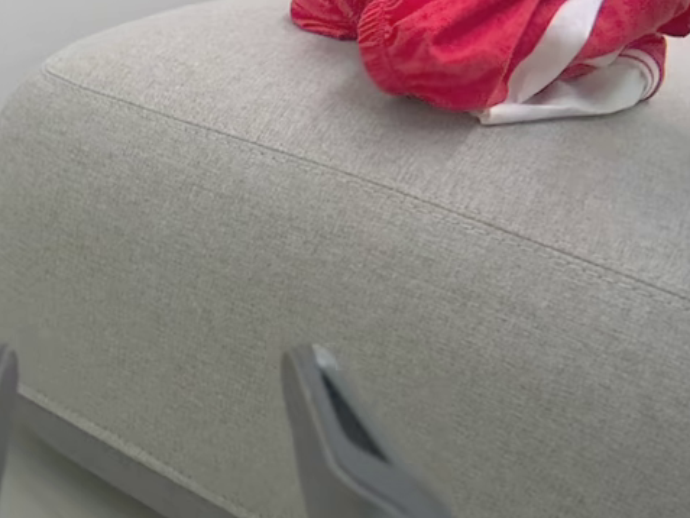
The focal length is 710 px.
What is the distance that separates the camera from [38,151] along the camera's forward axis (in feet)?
1.307

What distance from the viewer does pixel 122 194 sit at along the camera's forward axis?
0.378 meters

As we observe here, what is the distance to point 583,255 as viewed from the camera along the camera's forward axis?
0.337 m

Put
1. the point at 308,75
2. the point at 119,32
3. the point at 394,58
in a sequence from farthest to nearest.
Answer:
the point at 119,32 → the point at 308,75 → the point at 394,58

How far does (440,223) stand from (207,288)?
0.121 metres

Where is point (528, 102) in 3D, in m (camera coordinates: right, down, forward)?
(0.090, -0.080, 0.403)

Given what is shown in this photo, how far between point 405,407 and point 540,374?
62 millimetres

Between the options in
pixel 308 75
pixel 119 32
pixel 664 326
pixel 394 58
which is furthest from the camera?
pixel 119 32

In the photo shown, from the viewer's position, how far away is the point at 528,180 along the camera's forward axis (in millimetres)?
360

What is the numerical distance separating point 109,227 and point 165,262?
1.58 inches

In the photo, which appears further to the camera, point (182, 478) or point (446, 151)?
point (182, 478)

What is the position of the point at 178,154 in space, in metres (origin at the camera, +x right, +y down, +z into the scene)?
(-0.088, -0.057, 0.373)

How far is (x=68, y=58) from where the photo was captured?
16.88 inches

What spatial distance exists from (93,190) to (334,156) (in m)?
0.135

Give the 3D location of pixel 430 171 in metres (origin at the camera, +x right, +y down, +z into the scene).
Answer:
(0.038, -0.041, 0.360)

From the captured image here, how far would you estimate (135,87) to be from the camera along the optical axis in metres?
0.396

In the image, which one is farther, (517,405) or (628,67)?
(628,67)

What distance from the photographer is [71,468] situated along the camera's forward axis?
1.834 ft

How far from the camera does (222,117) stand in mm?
380

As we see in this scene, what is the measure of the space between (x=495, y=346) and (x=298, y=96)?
0.165 metres

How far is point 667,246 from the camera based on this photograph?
0.342m

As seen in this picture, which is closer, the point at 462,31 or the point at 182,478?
the point at 462,31
